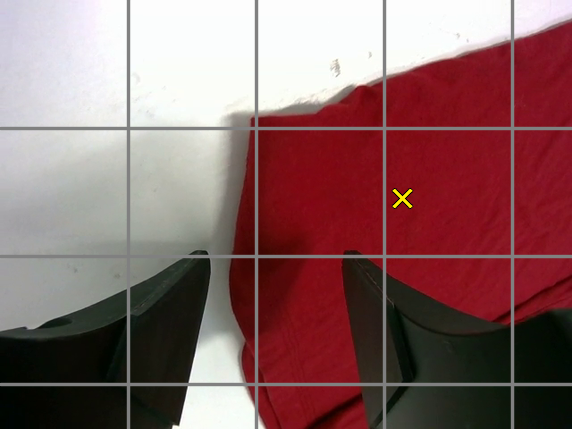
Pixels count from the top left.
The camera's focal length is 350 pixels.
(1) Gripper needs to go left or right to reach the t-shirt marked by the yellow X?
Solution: Right
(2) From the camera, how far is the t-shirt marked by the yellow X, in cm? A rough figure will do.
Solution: Roughly 19 cm
